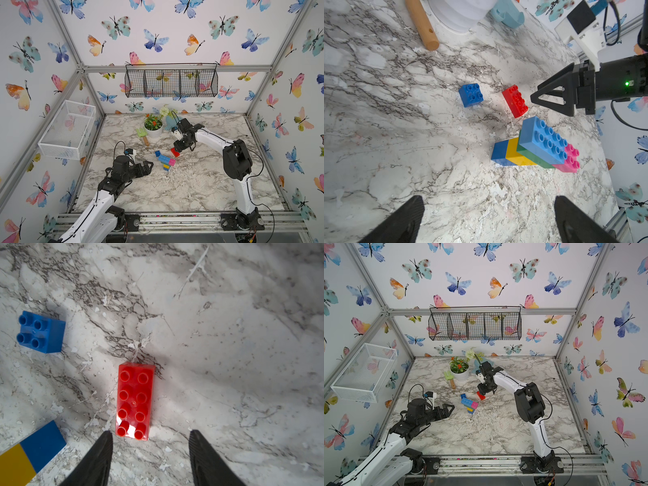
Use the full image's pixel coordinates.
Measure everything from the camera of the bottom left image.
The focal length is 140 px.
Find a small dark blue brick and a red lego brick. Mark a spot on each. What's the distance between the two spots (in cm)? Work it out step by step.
Small dark blue brick: at (40, 331), depth ≈ 13.3 cm
Red lego brick: at (133, 400), depth ≈ 12.5 cm
Difference in the image plane ≈ 10.7 cm
Depth difference = 13.3 − 12.5 = 0.8 cm
Distance = √(difference in the image plane² + depth difference²) = √(10.7² + 0.8²) = 10.7 cm
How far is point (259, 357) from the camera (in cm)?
12.4
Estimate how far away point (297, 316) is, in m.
0.12
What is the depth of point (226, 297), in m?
0.12
